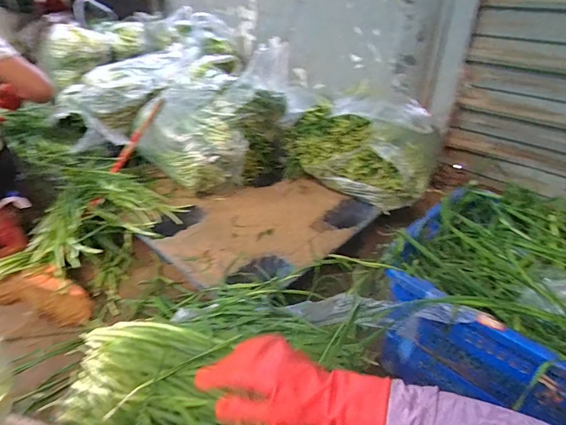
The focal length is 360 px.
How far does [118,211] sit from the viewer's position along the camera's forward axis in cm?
118.1

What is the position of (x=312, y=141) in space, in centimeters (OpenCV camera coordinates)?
(10.4, -24.8, 126.5)

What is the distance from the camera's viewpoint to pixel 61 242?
3.526ft

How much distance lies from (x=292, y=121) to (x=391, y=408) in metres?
1.185

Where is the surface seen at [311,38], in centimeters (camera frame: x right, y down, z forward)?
(13.4, -81.9, 170.3)

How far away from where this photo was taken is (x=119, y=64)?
5.309ft

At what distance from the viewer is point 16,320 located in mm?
1035

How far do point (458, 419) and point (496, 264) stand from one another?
50.1 cm

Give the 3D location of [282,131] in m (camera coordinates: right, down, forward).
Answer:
(-0.001, -0.305, 1.364)

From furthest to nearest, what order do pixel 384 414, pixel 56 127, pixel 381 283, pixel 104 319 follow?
pixel 56 127 > pixel 104 319 > pixel 381 283 > pixel 384 414

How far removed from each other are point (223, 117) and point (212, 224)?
0.368m

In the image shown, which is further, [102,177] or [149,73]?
[149,73]

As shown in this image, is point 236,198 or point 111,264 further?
point 236,198

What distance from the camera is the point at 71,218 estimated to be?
1109 millimetres

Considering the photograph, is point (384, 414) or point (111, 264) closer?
point (384, 414)

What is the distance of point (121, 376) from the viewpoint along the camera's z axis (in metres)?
0.709

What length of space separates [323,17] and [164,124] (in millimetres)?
853

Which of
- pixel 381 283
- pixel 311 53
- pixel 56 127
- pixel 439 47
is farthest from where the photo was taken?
pixel 311 53

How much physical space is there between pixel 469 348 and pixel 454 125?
127.0 cm

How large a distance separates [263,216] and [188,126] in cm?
43.3

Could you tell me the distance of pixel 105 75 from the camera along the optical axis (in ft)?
5.165

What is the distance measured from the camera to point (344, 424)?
35.3 cm

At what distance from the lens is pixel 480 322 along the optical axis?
602 millimetres
